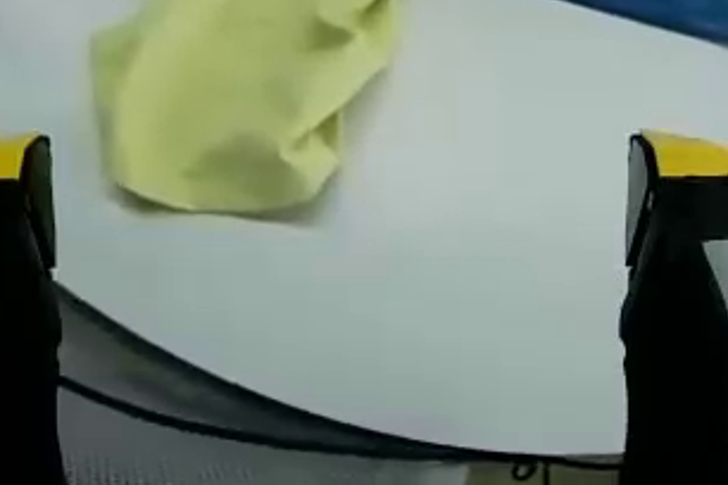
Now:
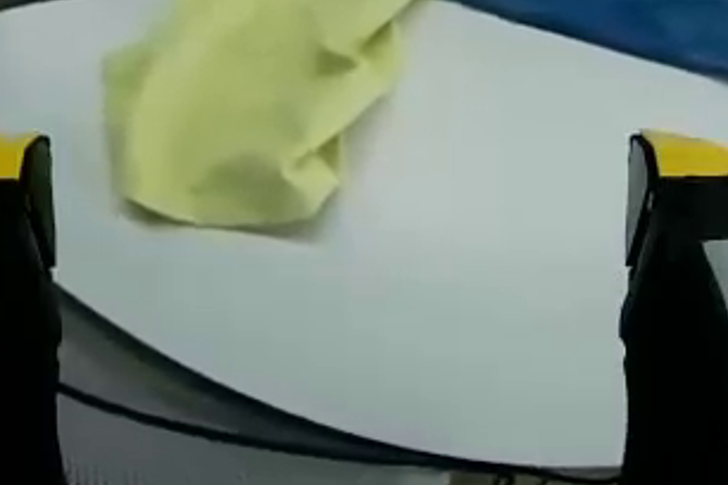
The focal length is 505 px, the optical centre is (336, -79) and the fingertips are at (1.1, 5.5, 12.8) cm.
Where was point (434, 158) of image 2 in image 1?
[436, 133]
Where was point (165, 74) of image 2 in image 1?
[152, 52]
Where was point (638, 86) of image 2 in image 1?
[645, 54]
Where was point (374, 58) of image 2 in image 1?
[371, 29]
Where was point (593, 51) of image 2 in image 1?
[597, 17]
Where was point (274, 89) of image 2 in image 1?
[267, 64]
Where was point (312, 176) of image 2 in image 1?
[311, 156]
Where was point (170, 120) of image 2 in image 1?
[158, 100]
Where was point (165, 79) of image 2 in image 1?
[152, 57]
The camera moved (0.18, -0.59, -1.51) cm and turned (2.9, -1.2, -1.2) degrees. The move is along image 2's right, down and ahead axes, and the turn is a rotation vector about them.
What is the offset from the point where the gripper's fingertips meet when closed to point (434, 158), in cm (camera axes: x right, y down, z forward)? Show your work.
In image 1: (436, 133)
Lens distortion: too large to triangulate
Depth by eye ≈ 27.7 cm
Right of the camera ≈ 5.9 cm
Down from the camera ≈ 14.3 cm
From the fingertips = (right, down, depth) - fingertips = (5.9, 14.3, 27.7) - (1.1, 5.5, 12.8) = (4.8, 8.8, 14.9) cm
Would the fingertips close on that exact spot? no
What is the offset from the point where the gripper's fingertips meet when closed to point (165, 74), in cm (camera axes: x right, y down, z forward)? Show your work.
In image 1: (152, 52)
Lens distortion: too large to triangulate
Depth by eye ≈ 34.0 cm
Right of the camera ≈ -12.4 cm
Down from the camera ≈ 11.1 cm
From the fingertips = (right, down, depth) - fingertips = (-12.4, 11.1, 34.0) - (1.1, 5.5, 12.8) = (-13.5, 5.6, 21.2) cm
Would the fingertips close on that exact spot? no
